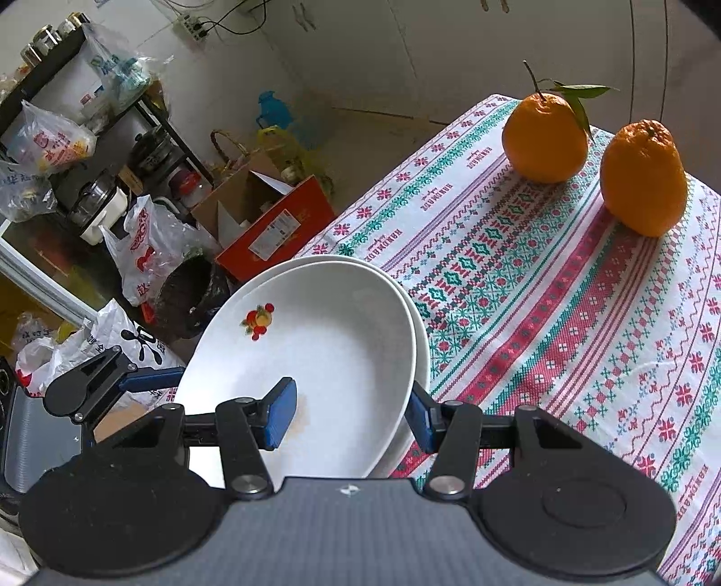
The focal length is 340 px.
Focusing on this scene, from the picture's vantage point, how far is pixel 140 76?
72.2 cm

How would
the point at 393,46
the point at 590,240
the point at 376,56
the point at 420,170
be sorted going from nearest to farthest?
the point at 590,240, the point at 420,170, the point at 393,46, the point at 376,56

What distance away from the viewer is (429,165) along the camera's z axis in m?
0.31

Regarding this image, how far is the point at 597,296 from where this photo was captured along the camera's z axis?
18.9cm

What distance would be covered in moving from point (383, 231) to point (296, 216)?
1.804ft

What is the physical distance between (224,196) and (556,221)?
0.94m

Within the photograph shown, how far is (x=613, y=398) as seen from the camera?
156 millimetres

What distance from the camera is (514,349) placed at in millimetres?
199

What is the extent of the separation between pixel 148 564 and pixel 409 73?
1.31 metres

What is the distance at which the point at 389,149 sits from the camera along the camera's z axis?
1.26 metres

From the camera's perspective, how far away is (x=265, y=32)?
118.0cm

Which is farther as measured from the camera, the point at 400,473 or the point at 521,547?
the point at 400,473

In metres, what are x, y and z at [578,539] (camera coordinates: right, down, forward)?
(0.037, 0.037, 0.035)

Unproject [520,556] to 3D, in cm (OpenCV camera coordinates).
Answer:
(2.6, 3.8, 3.6)

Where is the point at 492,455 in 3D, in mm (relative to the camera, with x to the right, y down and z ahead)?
(84, 86, 172)

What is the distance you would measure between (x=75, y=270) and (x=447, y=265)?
51.88 inches

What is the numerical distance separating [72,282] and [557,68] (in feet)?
5.47

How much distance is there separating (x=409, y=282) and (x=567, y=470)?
0.680 feet

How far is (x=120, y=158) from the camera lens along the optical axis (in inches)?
44.64

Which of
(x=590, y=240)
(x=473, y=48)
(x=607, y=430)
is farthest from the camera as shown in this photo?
(x=473, y=48)

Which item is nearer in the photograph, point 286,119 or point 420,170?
point 420,170

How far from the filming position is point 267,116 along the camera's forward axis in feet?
4.40
